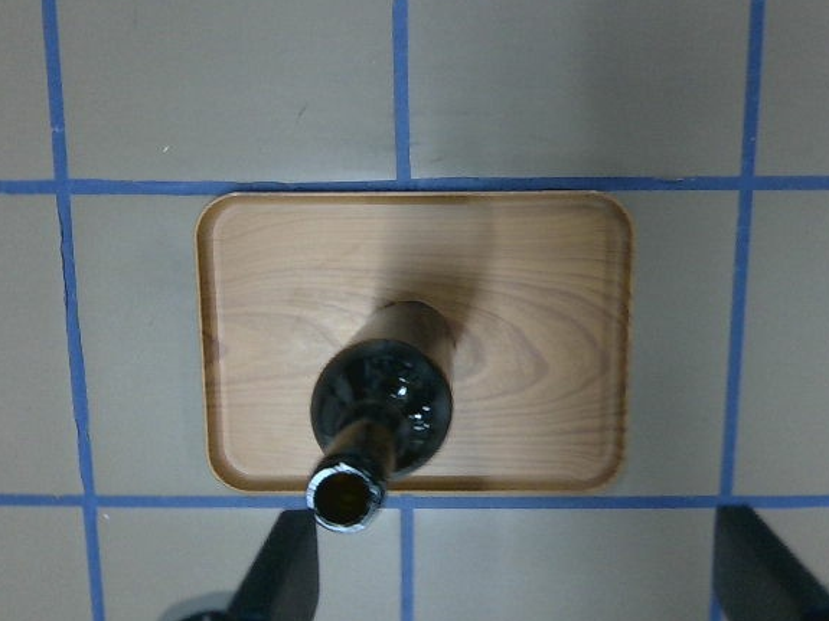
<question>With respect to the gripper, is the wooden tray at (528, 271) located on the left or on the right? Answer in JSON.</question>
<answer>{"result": "right"}</answer>
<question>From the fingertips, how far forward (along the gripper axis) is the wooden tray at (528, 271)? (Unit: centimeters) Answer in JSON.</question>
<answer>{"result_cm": 32.6}</answer>
